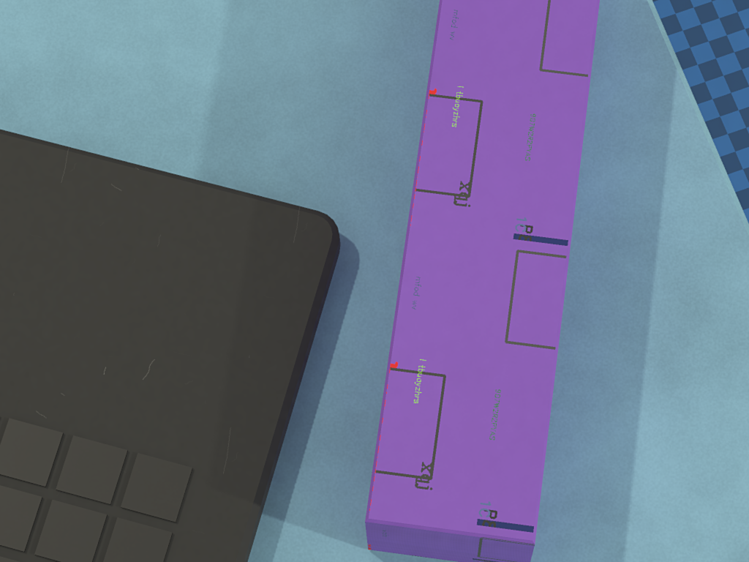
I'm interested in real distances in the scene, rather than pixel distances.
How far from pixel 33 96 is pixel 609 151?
174 millimetres

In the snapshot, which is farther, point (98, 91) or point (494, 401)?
point (98, 91)

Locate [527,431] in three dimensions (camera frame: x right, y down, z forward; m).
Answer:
(0.041, 0.040, 0.597)

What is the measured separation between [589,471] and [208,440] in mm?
108

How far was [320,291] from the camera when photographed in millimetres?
641

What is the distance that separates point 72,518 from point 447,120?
0.152 meters

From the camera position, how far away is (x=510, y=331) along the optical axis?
23.85 inches

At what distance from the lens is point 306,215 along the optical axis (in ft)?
2.124

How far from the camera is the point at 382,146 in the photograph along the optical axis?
2.186ft

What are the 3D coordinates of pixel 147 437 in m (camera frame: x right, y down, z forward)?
(-0.064, 0.044, 0.628)

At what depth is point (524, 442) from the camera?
1.957 ft

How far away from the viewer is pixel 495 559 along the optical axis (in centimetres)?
61.6

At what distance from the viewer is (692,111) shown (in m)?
0.668

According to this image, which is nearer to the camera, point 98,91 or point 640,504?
point 640,504

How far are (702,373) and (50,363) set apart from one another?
0.187 meters

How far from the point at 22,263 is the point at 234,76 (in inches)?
3.43

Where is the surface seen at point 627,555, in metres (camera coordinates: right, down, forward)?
(0.071, 0.077, 0.627)

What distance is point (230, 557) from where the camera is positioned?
24.30 inches

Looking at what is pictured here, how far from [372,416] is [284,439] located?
0.026 m

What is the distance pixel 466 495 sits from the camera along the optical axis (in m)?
0.592
